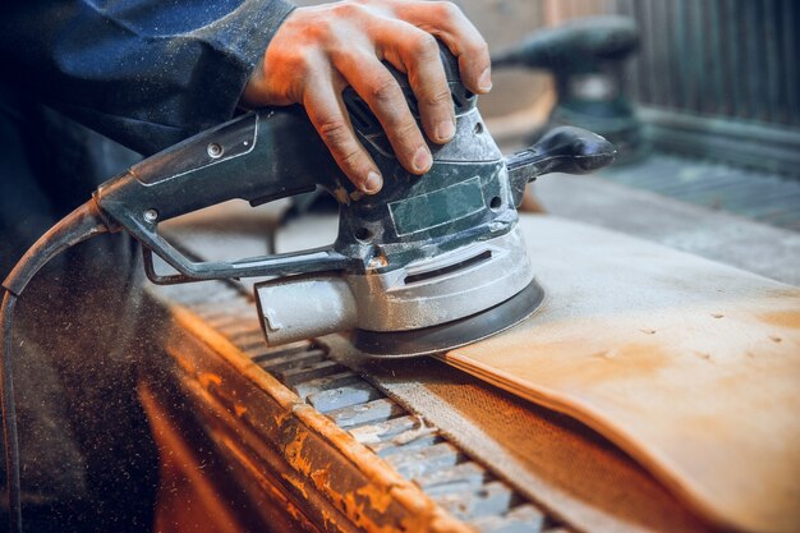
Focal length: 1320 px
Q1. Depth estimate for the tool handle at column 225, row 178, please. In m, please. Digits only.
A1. 0.97

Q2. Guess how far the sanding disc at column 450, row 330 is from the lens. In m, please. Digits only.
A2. 0.97

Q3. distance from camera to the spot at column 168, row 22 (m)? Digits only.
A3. 1.00

